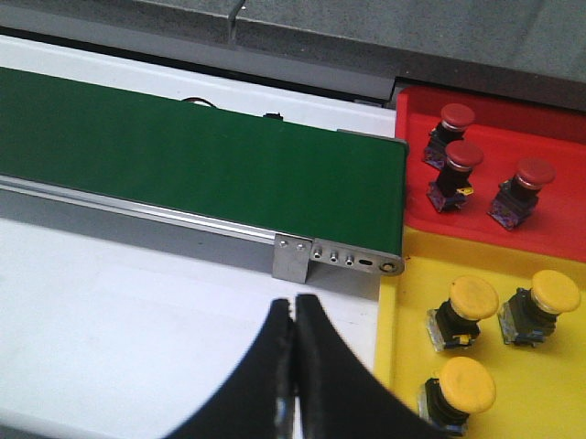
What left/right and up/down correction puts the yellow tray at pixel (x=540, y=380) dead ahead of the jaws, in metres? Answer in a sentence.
The end effector points straight at the yellow tray after shifting 0.211 meters to the right and 0.204 meters down.
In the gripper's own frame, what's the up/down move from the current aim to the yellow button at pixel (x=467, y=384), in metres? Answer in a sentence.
In the eye-in-hand camera, the up/down gap between the gripper's aim and the yellow button at pixel (x=467, y=384) is 0.149 meters down.
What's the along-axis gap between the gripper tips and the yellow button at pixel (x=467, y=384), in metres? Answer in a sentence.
To be level with the yellow button at pixel (x=467, y=384), the gripper must still advance 0.150 meters.
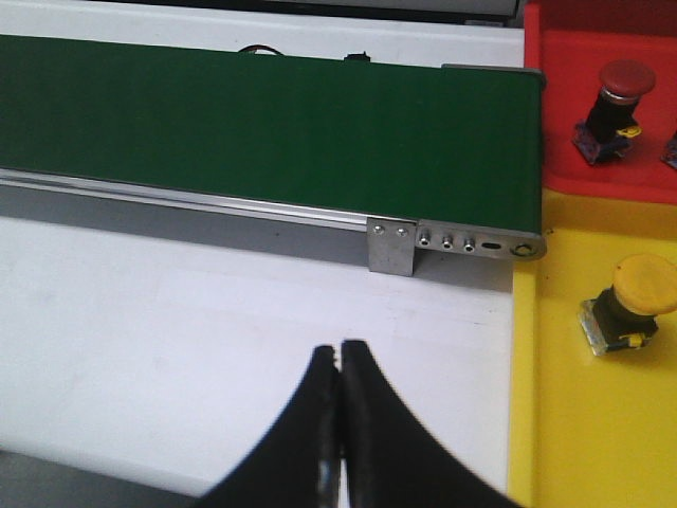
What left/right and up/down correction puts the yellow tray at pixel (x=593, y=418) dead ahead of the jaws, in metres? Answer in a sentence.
The end effector points straight at the yellow tray after shifting 0.157 meters to the right and 0.147 meters down.
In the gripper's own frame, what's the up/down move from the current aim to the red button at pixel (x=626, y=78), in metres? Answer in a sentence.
In the eye-in-hand camera, the up/down gap between the gripper's aim and the red button at pixel (x=626, y=78) is 0.048 meters up.
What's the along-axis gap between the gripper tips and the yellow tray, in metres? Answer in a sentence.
To be level with the yellow tray, the gripper must still advance 0.171 meters.
